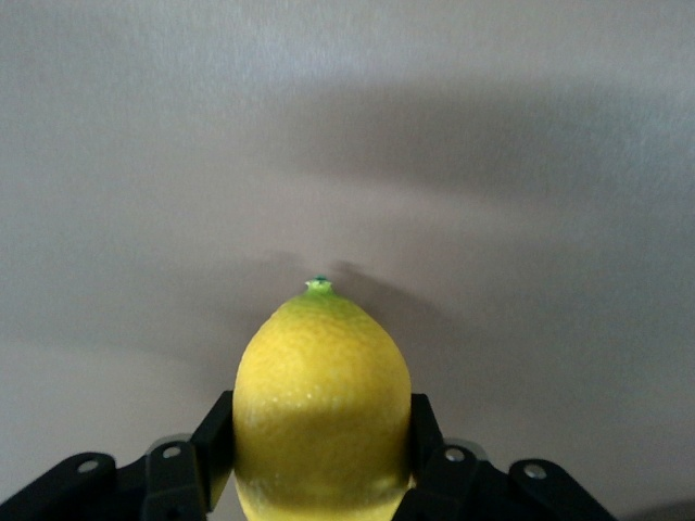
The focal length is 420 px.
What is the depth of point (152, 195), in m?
0.17
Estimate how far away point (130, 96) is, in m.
0.15
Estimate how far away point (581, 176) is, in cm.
15.1
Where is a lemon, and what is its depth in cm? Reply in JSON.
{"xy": [321, 407], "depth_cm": 11.8}
